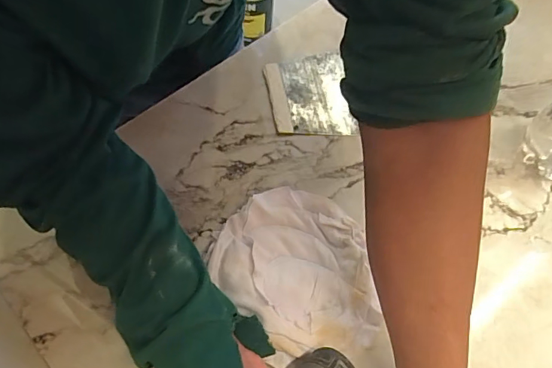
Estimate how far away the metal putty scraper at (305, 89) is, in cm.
53.0
